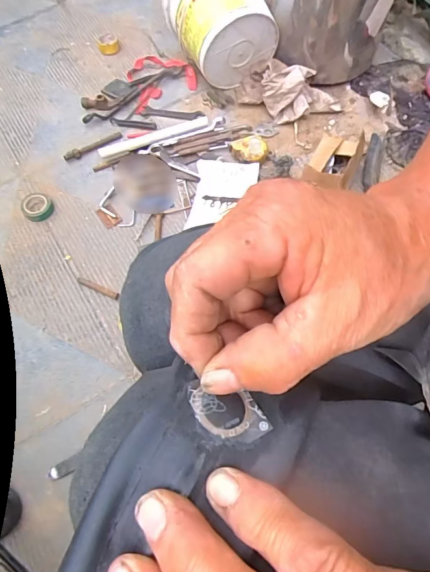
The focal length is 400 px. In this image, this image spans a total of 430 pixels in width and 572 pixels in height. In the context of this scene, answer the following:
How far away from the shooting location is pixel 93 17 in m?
0.98

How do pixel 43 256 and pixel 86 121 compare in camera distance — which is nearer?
pixel 43 256

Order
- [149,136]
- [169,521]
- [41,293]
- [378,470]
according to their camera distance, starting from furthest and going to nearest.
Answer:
[149,136], [41,293], [378,470], [169,521]

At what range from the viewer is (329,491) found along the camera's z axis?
5.88 inches

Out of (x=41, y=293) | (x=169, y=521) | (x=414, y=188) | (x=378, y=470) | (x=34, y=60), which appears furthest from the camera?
(x=34, y=60)

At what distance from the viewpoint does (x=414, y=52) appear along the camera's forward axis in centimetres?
93.8

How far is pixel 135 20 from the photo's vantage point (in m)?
0.98

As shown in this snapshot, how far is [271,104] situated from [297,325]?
2.634ft

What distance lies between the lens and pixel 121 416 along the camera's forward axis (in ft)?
0.57

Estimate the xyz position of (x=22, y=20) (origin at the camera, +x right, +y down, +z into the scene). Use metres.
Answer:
(-0.459, -0.633, 0.960)

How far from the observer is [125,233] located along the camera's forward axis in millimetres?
746

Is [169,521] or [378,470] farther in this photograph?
[378,470]

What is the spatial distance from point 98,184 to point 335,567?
778 millimetres

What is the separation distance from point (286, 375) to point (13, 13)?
118.8cm

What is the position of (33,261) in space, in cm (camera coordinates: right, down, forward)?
(-32.4, -4.4, 72.1)

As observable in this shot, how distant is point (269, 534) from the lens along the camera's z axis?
0.12 m

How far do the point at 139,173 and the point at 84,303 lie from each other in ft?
0.92

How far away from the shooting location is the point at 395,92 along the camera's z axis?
874 millimetres

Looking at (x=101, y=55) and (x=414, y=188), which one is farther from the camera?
(x=101, y=55)

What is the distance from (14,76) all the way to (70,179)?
322 mm

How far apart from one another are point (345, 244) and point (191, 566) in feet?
0.37

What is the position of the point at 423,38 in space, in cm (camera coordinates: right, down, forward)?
(49.3, -58.7, 95.6)

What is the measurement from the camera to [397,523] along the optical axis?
0.486 ft
